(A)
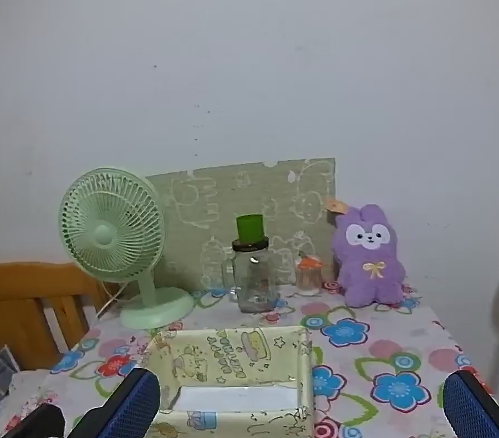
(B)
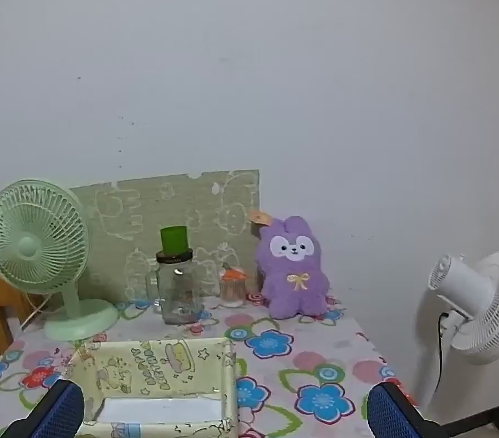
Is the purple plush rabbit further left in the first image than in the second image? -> No.
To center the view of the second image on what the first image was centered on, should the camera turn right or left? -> Left.
